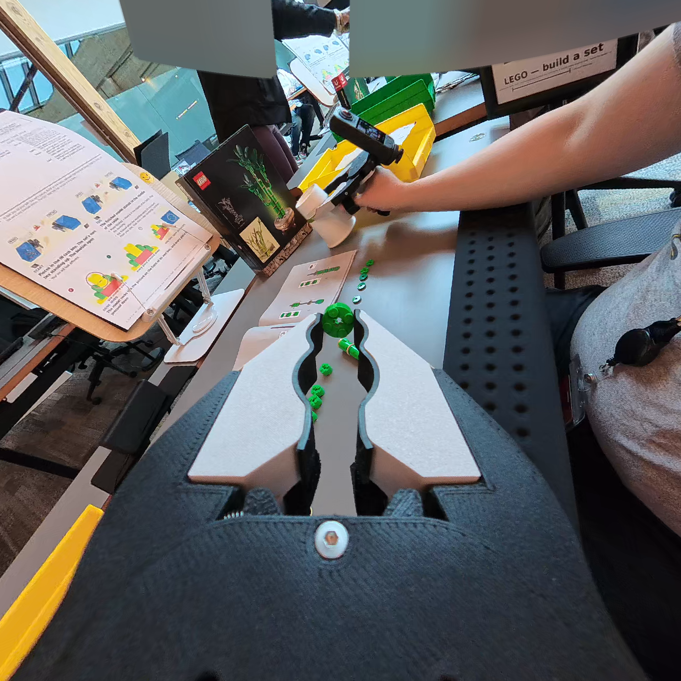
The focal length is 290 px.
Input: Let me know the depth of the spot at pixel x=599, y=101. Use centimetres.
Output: 29.9 cm
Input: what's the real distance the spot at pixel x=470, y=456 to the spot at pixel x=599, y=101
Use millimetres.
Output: 434 mm
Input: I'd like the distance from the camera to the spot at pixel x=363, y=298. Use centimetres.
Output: 48.7 cm
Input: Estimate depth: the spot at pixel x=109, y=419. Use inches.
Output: 86.9 in
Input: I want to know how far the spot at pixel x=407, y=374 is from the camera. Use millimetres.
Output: 93 mm
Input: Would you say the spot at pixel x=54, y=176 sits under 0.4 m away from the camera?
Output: Nope
